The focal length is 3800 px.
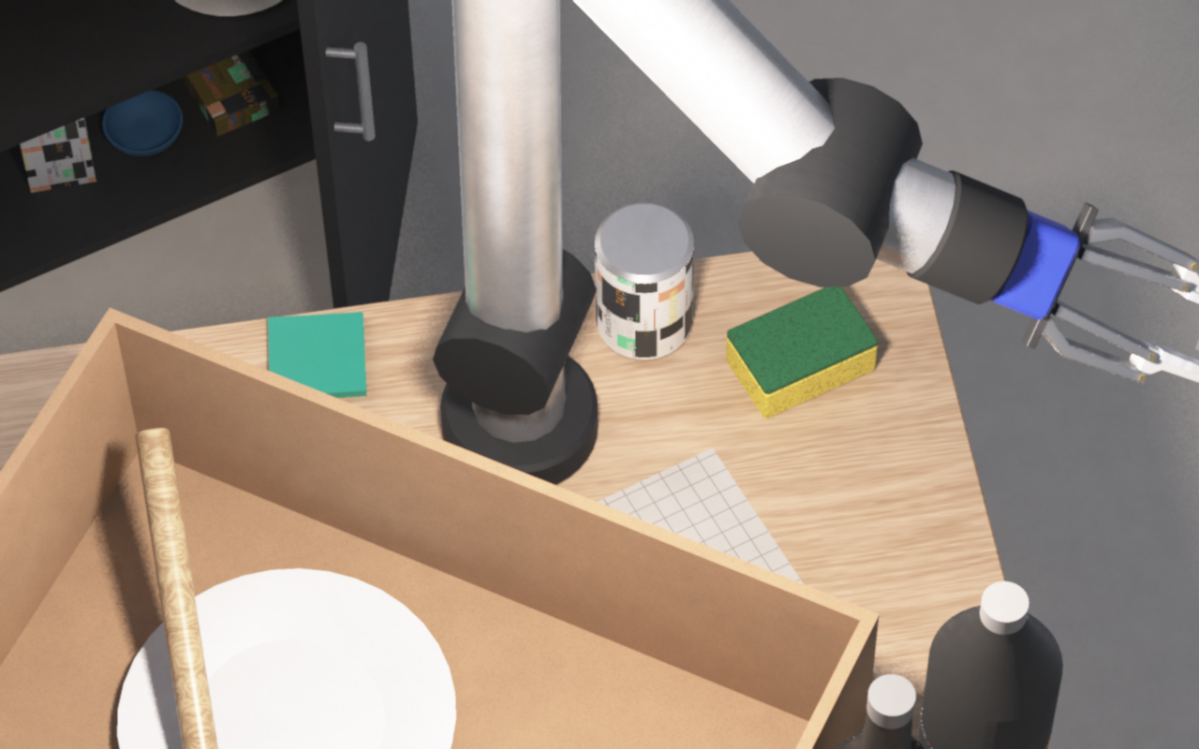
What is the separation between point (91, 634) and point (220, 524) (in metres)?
0.129

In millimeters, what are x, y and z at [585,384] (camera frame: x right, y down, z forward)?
(-10, 7, 2849)

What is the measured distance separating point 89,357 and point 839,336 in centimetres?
56.8

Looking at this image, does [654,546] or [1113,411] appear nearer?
[654,546]

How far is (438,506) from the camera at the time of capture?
2719 millimetres

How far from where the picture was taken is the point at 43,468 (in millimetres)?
2694

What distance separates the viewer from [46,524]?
2738 mm

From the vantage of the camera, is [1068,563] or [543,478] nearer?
[543,478]

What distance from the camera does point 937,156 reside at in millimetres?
3989

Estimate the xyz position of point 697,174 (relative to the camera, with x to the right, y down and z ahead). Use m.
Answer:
(0.103, -0.210, 3.979)

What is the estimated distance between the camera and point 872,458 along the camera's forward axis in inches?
112.25

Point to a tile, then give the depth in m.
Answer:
[320,352], 2.900 m

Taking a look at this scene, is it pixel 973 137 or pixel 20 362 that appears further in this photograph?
pixel 973 137

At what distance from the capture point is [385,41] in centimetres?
369.6

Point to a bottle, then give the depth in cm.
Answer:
[992,677], 244.6 cm

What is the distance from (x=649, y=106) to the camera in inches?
158.66

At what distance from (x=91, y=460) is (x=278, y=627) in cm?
18.4

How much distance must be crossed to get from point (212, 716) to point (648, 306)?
45.6 cm

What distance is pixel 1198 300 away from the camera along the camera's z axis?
2439 mm
